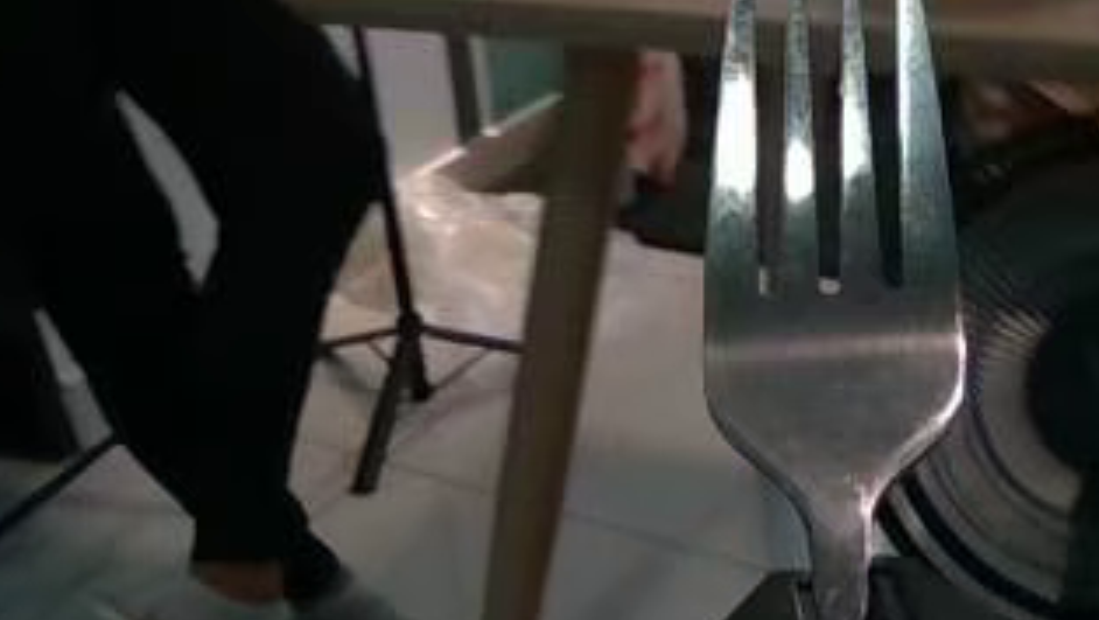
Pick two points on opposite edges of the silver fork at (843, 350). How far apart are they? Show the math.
Actual size ≈ 2.2 cm
Edge pixels: (708, 350), (960, 350)
Size in the image = 960 - 708 = 252 px
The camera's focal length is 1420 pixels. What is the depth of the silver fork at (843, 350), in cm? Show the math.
Depth = focal length * actual size / size in the image = 1420 * 2.2 / 252 = 12.4 cm
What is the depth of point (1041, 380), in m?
0.828
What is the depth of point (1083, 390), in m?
0.815
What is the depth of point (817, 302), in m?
0.124
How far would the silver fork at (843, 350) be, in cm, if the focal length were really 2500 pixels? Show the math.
Depth = focal length * actual size / size in the image = 2500 * 2.2 / 252 = 21.8 cm
